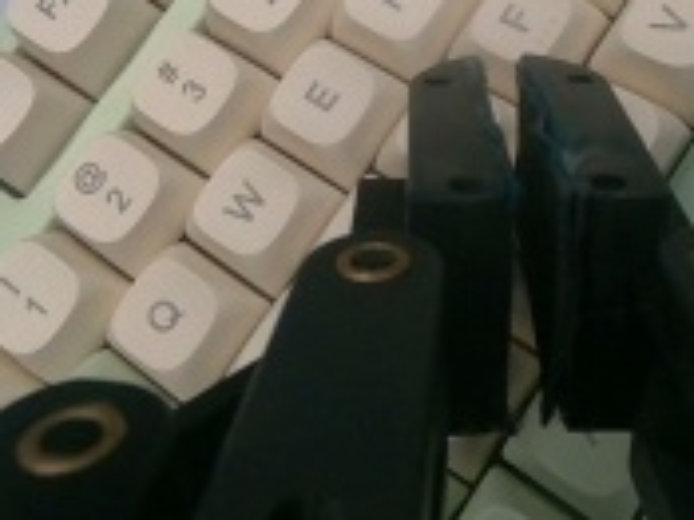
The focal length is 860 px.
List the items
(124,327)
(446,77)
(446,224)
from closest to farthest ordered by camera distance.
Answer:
(446,224) → (446,77) → (124,327)

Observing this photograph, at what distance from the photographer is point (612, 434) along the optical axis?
0.316 ft

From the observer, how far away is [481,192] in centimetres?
8.0

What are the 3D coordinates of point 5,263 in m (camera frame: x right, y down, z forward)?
(-0.048, 0.000, 0.131)

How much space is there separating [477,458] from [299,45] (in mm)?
66

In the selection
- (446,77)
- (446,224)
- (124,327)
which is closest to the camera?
(446,224)

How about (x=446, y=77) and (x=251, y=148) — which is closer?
(x=446, y=77)

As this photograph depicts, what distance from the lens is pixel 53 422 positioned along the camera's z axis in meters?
0.066

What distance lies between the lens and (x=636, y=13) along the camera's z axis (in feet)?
0.366

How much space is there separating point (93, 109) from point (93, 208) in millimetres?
23

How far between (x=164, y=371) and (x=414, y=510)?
75 millimetres

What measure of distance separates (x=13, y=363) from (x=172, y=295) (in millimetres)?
28

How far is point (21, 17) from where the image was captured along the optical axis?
139 mm

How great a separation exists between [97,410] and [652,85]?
8.1 cm

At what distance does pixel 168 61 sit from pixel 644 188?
0.262 feet

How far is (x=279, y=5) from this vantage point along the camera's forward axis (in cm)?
12.8

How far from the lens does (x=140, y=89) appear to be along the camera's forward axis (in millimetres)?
131

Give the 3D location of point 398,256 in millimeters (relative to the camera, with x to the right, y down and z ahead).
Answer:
(5, 0, 77)

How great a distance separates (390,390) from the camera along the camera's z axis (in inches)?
2.45

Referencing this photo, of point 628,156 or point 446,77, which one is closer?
point 628,156

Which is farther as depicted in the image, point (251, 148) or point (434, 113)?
point (251, 148)

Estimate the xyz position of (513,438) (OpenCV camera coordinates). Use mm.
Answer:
(21, 22, 107)

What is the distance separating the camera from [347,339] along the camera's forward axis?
0.068 metres
